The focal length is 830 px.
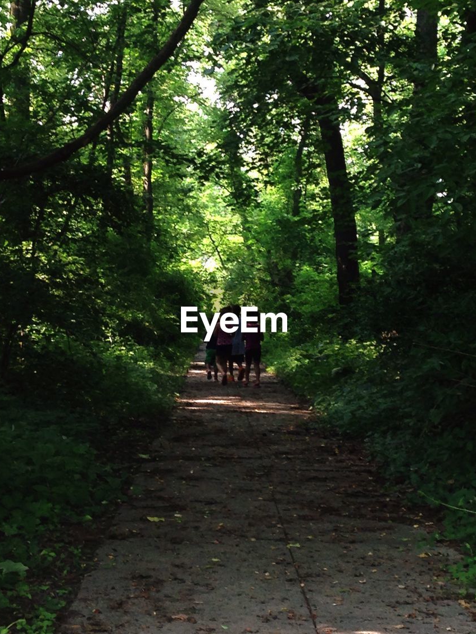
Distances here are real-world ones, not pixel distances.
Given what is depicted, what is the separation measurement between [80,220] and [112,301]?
4.15ft

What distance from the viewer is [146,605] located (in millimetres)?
5071

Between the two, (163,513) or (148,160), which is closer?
(163,513)

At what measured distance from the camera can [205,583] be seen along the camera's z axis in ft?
18.2

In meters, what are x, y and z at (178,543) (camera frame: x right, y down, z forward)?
(-0.47, 1.78, 6.51)

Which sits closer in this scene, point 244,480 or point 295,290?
point 244,480

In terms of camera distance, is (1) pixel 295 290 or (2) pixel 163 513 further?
(1) pixel 295 290

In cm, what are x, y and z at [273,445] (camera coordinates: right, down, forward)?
(49, 177, 1147)

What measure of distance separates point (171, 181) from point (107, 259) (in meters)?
23.1

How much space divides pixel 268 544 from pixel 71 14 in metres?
9.34

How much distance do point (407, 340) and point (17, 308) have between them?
183 inches

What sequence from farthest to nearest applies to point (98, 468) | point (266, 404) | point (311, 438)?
point (266, 404)
point (311, 438)
point (98, 468)

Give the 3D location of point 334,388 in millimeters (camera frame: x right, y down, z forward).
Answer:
(1871, 1382, 16064)

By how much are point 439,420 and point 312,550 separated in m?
2.24

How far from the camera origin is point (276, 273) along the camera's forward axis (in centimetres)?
3689

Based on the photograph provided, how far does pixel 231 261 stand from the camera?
143ft

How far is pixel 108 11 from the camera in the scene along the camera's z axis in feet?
46.8

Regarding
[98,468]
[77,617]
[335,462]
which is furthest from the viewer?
[335,462]

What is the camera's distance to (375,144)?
7951 millimetres

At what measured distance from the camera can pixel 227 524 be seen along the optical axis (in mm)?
7139

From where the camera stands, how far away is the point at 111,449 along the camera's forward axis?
1046 centimetres

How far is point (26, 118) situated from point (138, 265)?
123 inches

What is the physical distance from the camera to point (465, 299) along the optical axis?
8422 millimetres
